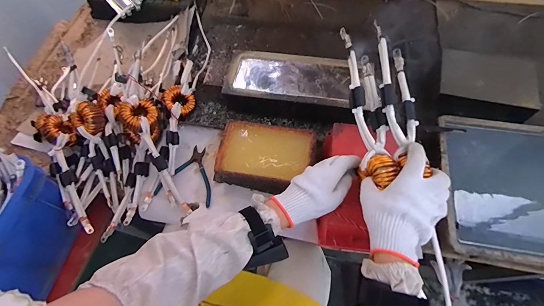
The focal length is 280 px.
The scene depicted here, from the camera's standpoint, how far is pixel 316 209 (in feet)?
1.403

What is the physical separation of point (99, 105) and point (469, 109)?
887 mm

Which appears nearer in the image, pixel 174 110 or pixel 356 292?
pixel 356 292

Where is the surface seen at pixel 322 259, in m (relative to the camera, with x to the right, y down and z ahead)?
(0.110, 0.230, 0.618)

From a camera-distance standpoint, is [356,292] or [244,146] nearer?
[356,292]

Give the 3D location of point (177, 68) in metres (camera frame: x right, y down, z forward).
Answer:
(-0.261, -0.233, 0.782)

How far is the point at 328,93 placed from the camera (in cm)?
64.2

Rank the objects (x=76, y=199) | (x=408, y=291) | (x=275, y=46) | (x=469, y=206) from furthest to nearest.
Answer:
(x=275, y=46), (x=76, y=199), (x=469, y=206), (x=408, y=291)

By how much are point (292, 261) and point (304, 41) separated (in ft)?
2.003

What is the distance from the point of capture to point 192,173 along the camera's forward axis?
661 mm

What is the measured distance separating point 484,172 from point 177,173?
655mm

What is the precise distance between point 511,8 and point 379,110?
81.8 cm

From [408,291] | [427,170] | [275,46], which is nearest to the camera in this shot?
[408,291]

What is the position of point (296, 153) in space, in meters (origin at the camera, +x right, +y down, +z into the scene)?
(0.051, 0.001, 0.597)

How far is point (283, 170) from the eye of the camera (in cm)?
58.8

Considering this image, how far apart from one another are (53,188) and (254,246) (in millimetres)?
481

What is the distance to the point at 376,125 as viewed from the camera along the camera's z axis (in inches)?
18.38

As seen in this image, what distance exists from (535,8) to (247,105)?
94.2 centimetres

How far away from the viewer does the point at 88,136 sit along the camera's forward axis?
2.132 ft

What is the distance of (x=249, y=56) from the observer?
705 millimetres

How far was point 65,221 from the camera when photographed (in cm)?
62.0

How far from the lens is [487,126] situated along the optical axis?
619 millimetres

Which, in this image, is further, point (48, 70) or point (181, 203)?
point (48, 70)
